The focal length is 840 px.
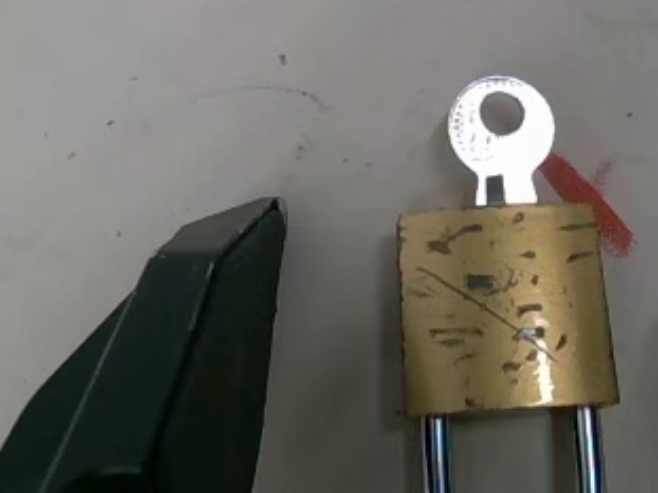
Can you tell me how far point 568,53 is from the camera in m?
0.102

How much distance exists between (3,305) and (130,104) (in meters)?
0.028

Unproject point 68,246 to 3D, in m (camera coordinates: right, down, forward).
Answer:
(-0.030, 0.000, 0.102)

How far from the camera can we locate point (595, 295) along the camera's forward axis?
0.283 ft

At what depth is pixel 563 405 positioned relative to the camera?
8.3 centimetres

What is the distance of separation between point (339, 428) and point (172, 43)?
0.172 ft

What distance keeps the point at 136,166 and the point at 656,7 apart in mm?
69

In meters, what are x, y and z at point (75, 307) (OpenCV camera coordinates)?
(-0.028, 0.007, 0.099)

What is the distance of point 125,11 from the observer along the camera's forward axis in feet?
0.360

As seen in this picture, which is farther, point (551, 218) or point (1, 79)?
point (1, 79)

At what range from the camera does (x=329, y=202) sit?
10.0cm

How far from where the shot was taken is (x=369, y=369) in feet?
0.314

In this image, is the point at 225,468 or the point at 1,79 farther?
the point at 1,79

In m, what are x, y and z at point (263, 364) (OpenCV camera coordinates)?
(-0.007, 0.013, 0.094)

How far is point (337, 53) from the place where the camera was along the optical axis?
10.5 centimetres

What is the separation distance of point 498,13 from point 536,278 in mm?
38

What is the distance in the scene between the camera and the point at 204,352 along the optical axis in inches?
2.86

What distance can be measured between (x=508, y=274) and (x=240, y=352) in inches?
1.12

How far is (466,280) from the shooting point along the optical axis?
0.088 m
